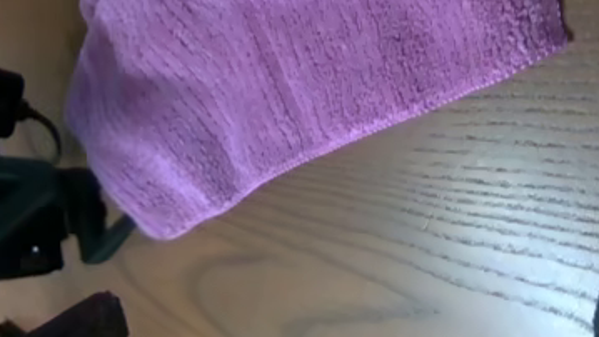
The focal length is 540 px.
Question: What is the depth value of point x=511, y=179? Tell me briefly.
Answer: Depth: 0.192 meters.

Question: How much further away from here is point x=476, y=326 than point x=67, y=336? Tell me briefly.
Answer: Close to 0.139 meters.

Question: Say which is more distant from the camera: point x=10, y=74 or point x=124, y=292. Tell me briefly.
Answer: Point x=124, y=292.

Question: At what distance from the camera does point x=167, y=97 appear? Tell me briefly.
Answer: I'd estimate 0.296 meters.

